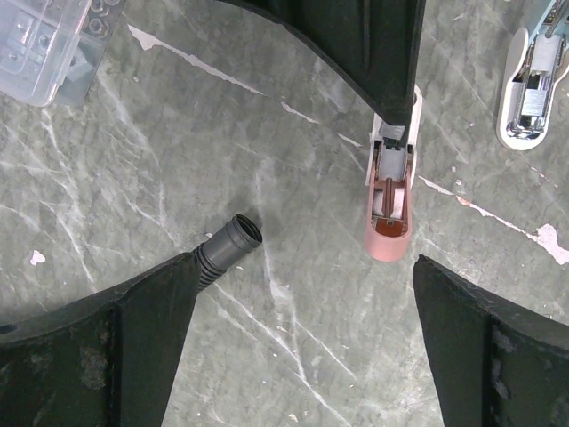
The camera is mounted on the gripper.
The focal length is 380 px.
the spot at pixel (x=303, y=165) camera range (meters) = 0.251
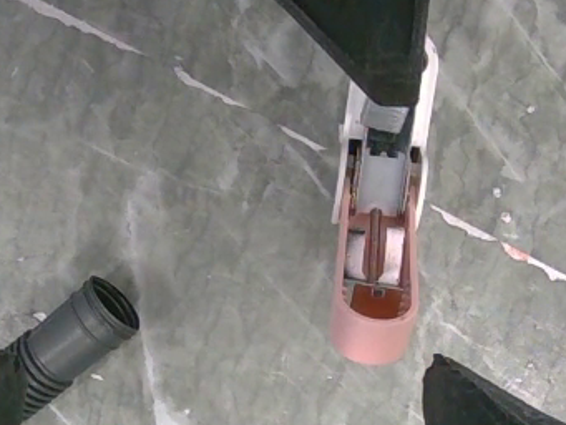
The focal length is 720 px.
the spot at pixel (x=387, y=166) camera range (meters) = 0.228
